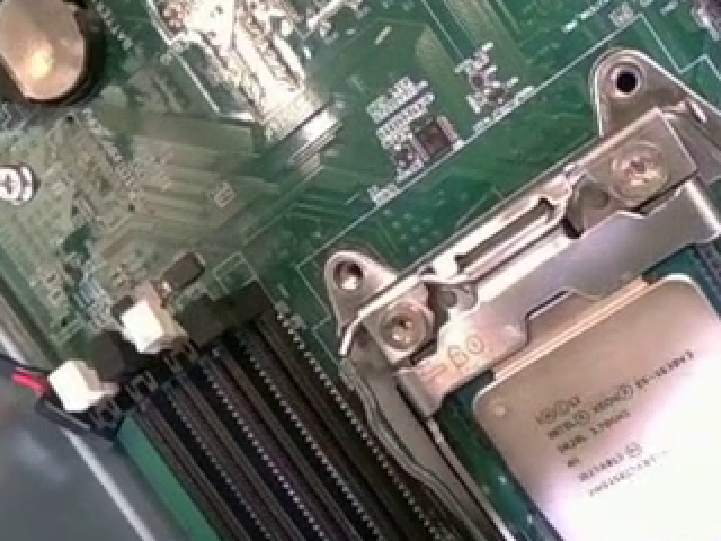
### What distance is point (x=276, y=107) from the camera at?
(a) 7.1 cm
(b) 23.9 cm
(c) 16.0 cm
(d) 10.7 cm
(c) 16.0 cm

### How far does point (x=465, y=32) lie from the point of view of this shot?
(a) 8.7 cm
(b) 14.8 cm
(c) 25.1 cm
(b) 14.8 cm

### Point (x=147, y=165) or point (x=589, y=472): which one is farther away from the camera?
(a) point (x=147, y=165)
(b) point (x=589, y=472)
(a) point (x=147, y=165)

